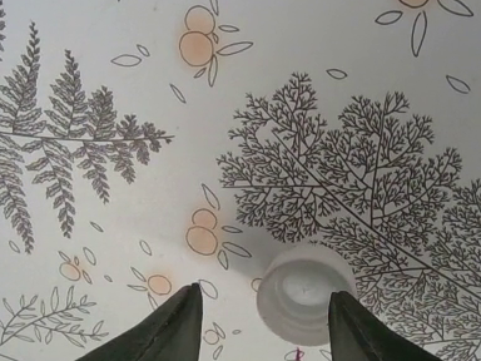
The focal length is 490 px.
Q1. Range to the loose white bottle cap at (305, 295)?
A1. about 16.1cm

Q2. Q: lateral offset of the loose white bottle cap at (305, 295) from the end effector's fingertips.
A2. 1.3cm to the right

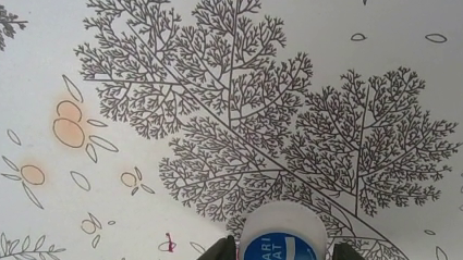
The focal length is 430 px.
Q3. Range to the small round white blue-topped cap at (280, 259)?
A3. about 13.7cm

